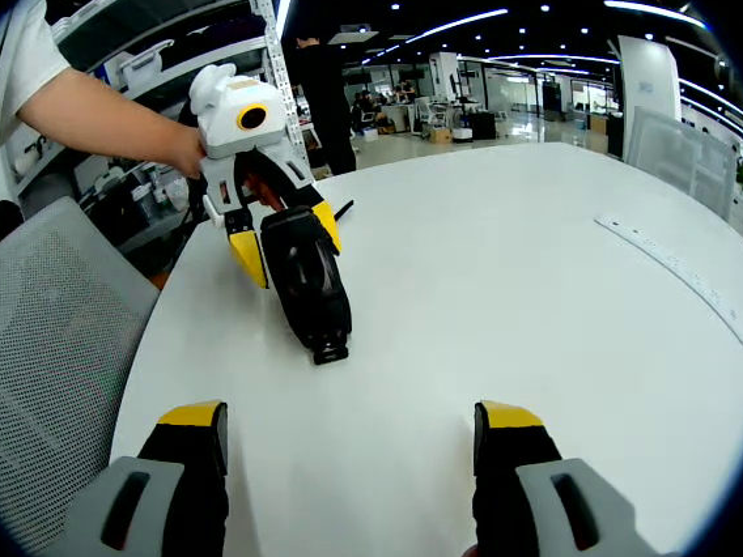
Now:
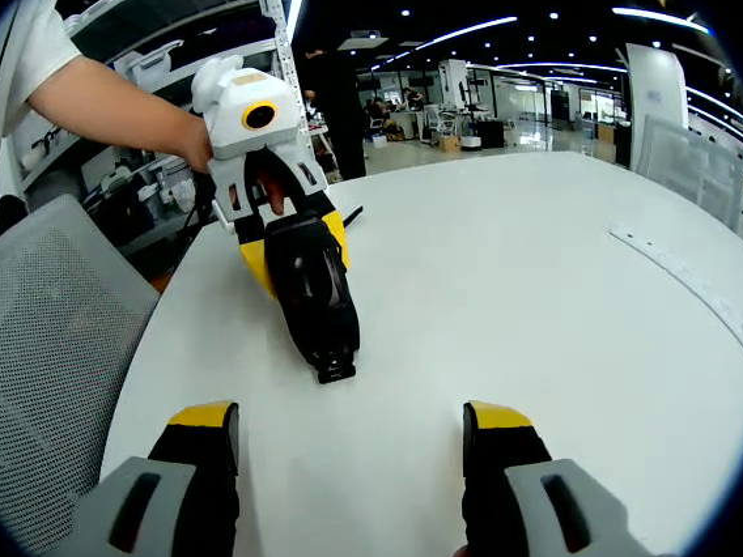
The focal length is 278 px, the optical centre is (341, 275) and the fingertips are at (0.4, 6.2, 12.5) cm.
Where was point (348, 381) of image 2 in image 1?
[342, 366]
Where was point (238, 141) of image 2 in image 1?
[232, 141]
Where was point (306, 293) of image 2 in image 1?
[301, 280]
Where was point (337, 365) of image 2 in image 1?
[331, 348]
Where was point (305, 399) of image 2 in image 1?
[301, 393]
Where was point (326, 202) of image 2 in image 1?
[315, 195]
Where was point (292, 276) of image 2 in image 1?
[287, 265]
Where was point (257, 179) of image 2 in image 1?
[245, 180]
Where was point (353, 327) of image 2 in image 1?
[345, 312]
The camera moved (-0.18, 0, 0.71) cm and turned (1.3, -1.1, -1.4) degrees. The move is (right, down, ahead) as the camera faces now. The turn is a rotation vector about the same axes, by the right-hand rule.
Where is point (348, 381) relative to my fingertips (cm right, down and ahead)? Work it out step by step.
Match in image 1: (342, 366)
Lens distortion: small
With the camera's turn undone = (342, 366) rotated by (-1.3, 1.1, 1.4) degrees = (345, 373)
Shift in y = 373 − 381 = -8 px, too small to triangulate
Depth by eye ≈ 16.5 cm
Right of the camera ≈ 0.4 cm
Down from the camera ≈ 6.6 cm
Offset = (right, down, depth) − fingertips = (0.4, 6.6, 16.5) − (0.4, 6.2, 12.5) = (0.0, 0.4, 4.0) cm
If I closed now, would that point be between the fingertips? no
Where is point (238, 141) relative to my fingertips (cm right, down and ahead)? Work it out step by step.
Match in image 1: (232, 141)
Lens distortion: too large to triangulate
Depth by eye ≈ 18.6 cm
Right of the camera ≈ -7.9 cm
Down from the camera ≈ -10.3 cm
Offset = (right, down, depth) − fingertips = (-7.9, -10.3, 18.6) − (0.4, 6.2, 12.5) = (-8.3, -16.5, 6.1) cm
If I closed now, would that point be between the fingertips? no
